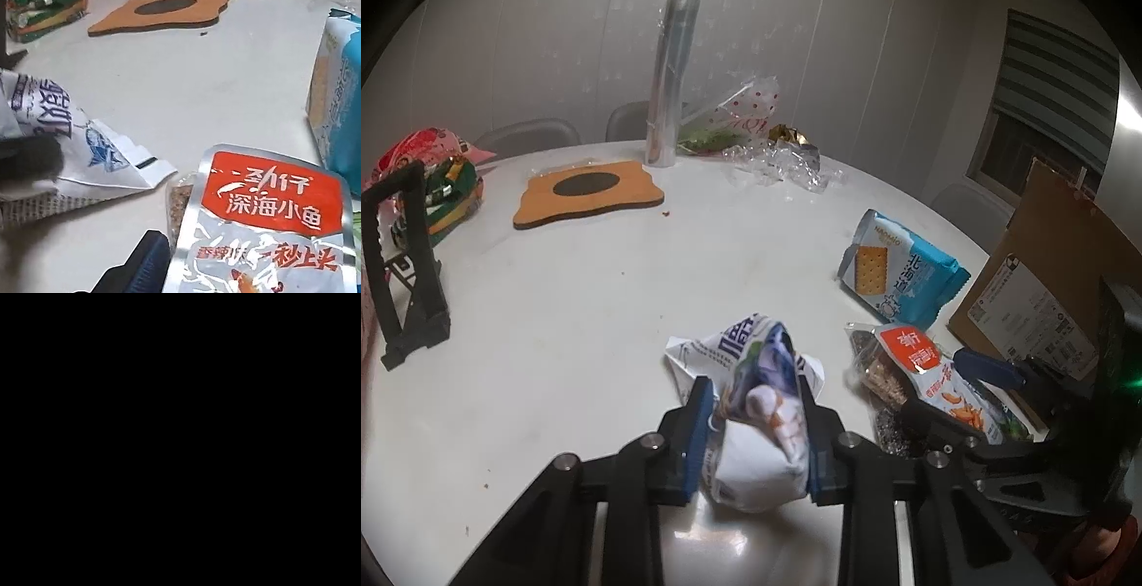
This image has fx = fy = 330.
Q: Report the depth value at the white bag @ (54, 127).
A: roughly 6.1 in
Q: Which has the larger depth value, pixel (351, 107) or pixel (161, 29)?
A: pixel (161, 29)
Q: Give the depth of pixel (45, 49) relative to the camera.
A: roughly 17.1 in
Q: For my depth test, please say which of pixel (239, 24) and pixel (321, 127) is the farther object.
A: pixel (239, 24)
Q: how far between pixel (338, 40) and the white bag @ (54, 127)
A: roughly 5.8 in
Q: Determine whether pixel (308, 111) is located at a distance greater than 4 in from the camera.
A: yes
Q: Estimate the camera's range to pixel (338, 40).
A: roughly 5.5 in
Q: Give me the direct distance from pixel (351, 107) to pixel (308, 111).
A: roughly 2.7 in
